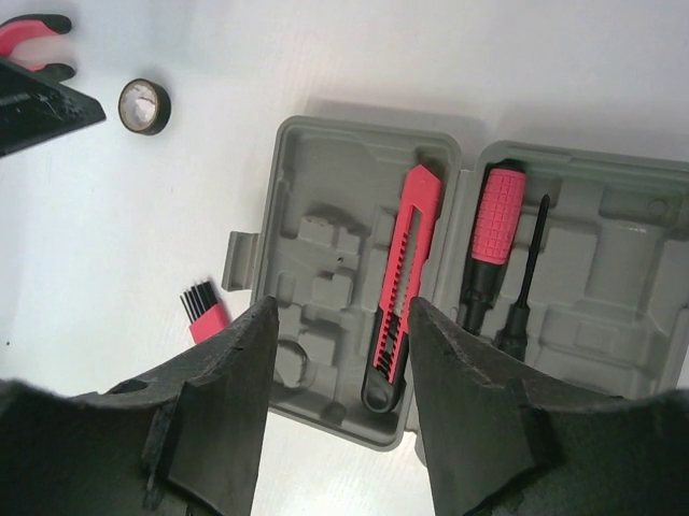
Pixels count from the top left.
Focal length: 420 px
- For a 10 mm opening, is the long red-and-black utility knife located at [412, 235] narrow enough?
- no
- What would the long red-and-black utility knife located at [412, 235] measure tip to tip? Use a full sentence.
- Judging from the image, the long red-and-black utility knife located at [412, 235] is about 158 mm long.
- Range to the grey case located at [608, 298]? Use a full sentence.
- The grey case located at [608, 298] sits 232 mm from the camera.
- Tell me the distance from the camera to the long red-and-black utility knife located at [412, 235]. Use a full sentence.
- In camera coordinates, the long red-and-black utility knife located at [412, 235] has a depth of 265 mm.
